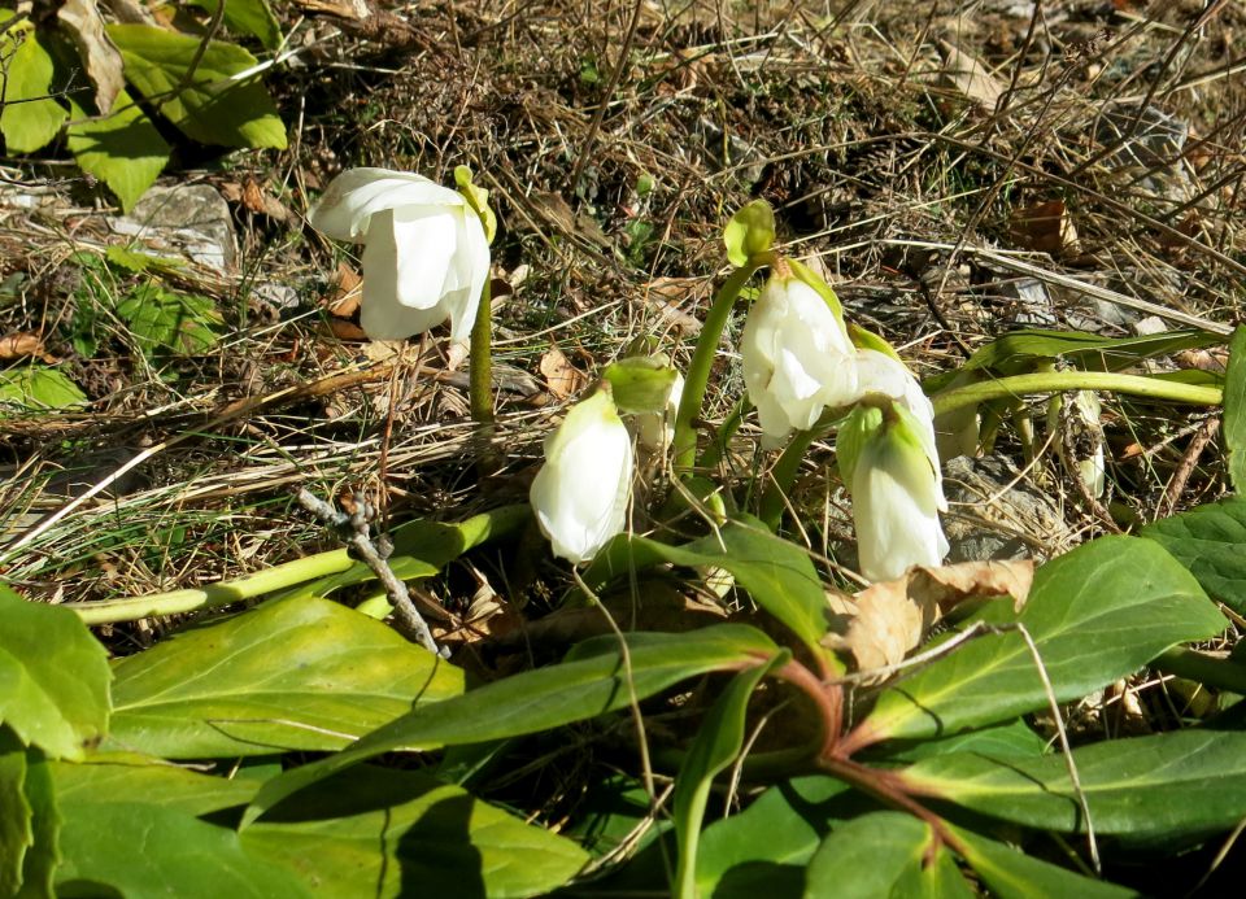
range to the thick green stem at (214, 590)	49.8 cm
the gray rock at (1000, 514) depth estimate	58.1 cm
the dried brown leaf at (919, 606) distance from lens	47.1 cm
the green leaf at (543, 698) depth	40.2 cm
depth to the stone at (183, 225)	77.2 cm
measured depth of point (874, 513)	46.2 cm
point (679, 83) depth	87.0 cm
